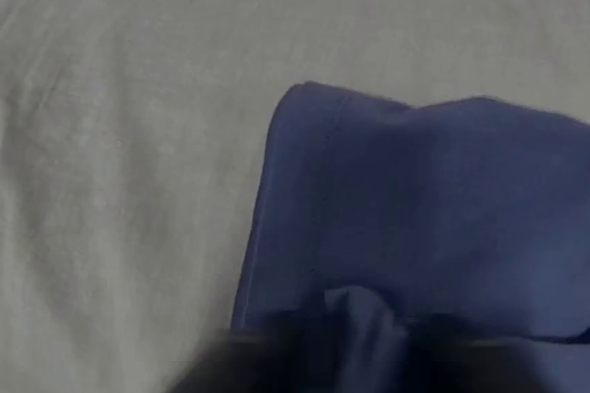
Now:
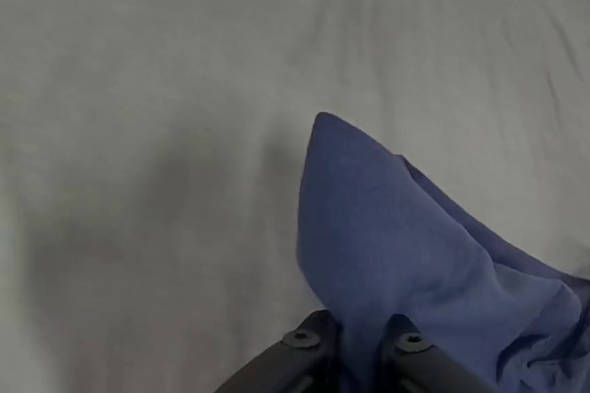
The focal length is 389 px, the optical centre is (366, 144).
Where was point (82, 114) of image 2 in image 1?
[208, 40]
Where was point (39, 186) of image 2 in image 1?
[161, 108]
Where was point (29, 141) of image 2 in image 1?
[151, 70]
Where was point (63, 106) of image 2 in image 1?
[188, 36]
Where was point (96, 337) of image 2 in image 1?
[214, 260]
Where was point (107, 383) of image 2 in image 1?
[222, 315]
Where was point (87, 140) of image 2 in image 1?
[213, 61]
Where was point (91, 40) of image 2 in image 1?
out of view
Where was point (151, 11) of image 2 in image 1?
out of view
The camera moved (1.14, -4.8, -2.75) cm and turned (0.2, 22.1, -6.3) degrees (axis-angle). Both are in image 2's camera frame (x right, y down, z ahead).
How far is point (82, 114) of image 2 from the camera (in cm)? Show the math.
Same point in image 1: (208, 40)
Lens distortion: too large to triangulate
Estimated depth ~ 16.7 cm
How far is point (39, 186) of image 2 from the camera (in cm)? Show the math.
Same point in image 1: (161, 108)
Lens distortion: too large to triangulate
Estimated depth ~ 14.0 cm
